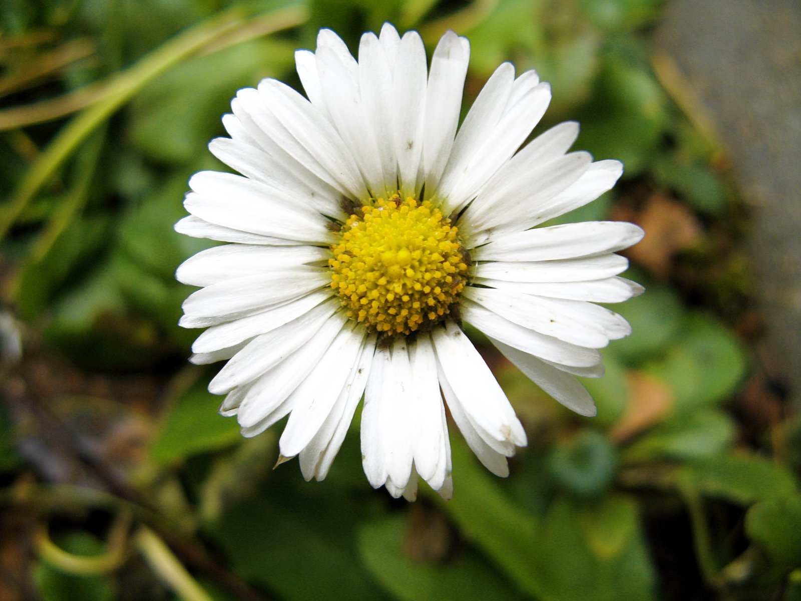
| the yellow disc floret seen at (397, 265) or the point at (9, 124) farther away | The point at (9, 124) |
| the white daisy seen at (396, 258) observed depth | 4.7cm |
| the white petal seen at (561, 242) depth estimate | 4.2cm |
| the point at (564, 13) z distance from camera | 6.7cm |
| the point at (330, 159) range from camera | 4.6cm |
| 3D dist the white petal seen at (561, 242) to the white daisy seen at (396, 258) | 1.0cm |
